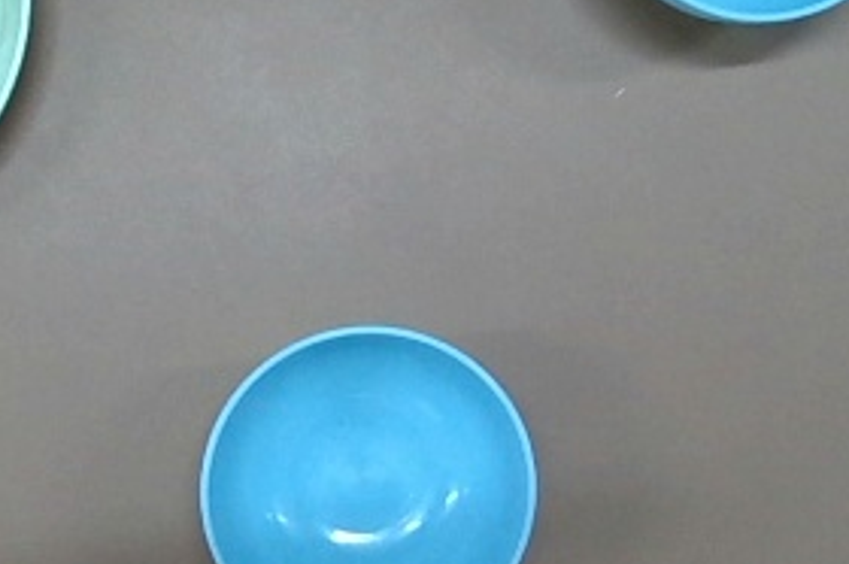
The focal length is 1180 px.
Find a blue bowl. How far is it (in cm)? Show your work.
Position in the image: (365, 474)
Edges: (201, 492), (535, 492)
Apparent size = 535 - 201 = 334 px
Physical size ~ 13.6 cm
Depth = focal length * physical size / apparent size = 1180 * 13.6 / 334 = 48.0 cm
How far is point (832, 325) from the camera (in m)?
0.519
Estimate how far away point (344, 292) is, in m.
0.516
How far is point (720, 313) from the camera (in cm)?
51.8
